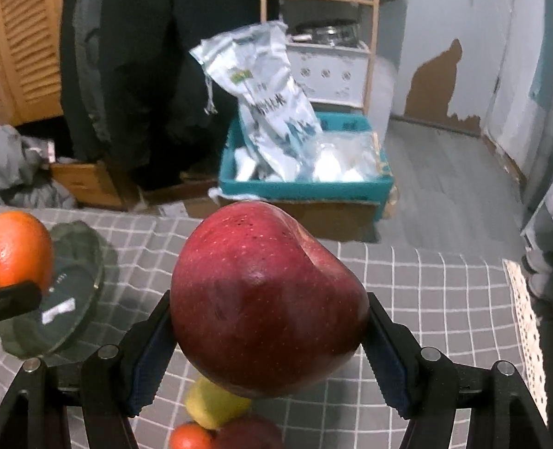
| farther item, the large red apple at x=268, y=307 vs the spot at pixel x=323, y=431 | spot at pixel x=323, y=431 |
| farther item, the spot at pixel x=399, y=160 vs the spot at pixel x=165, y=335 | spot at pixel x=399, y=160 |
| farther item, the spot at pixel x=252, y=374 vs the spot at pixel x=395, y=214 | spot at pixel x=395, y=214 |
